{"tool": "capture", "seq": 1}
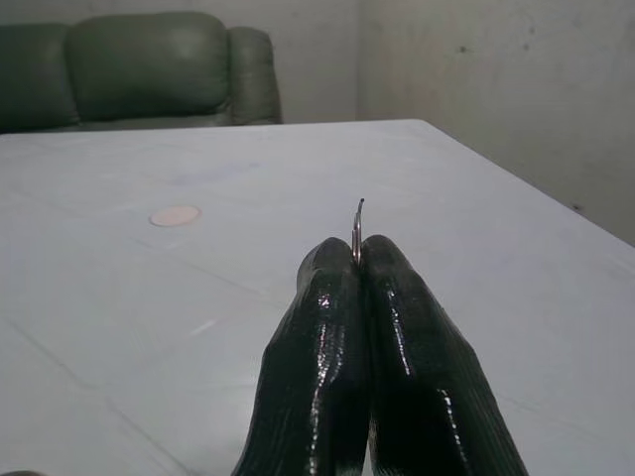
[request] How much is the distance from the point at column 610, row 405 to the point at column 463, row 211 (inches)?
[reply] 9.0in
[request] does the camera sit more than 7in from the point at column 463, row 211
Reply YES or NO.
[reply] YES
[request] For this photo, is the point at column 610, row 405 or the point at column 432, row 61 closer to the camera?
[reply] The point at column 610, row 405
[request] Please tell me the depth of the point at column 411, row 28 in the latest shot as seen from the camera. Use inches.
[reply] 40.1in
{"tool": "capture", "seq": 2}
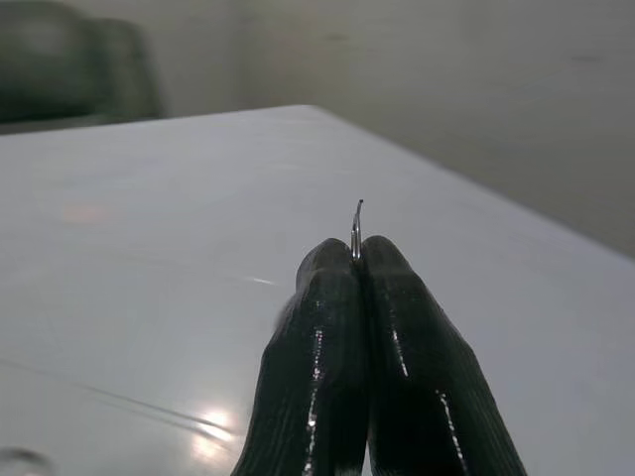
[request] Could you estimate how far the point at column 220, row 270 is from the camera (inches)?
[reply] 12.5in
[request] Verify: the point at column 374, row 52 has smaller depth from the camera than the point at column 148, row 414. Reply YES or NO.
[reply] NO
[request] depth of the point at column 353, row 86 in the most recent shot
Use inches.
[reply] 34.3in
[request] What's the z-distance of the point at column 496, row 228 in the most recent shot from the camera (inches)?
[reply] 14.2in
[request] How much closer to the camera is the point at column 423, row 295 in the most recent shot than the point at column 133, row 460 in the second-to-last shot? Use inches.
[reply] 4.3in
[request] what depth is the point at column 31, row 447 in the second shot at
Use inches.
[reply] 7.6in
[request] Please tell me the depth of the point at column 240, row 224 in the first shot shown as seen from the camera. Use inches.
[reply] 15.2in
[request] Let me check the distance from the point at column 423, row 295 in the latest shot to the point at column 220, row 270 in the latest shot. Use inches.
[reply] 10.4in
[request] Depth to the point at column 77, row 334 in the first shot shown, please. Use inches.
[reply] 10.0in
